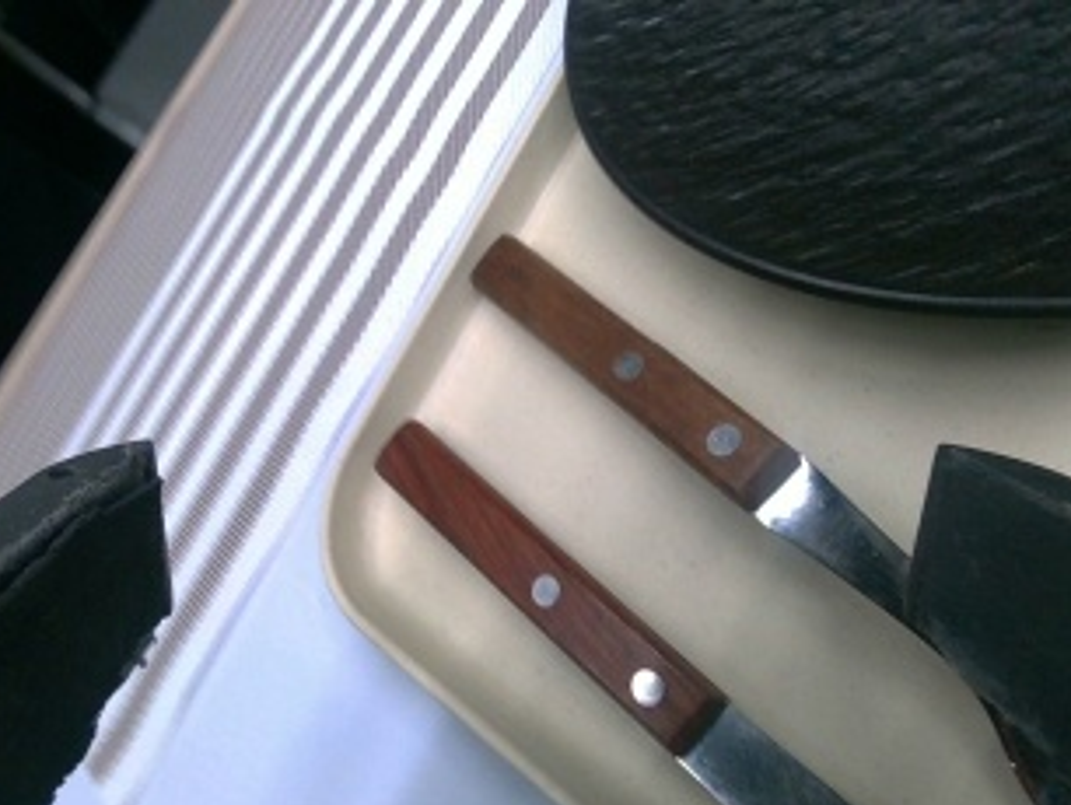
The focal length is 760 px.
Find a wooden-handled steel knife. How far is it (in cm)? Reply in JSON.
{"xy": [743, 768], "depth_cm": 12.2}
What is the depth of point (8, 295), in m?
1.436
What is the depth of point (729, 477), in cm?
13.0
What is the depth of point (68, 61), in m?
1.432
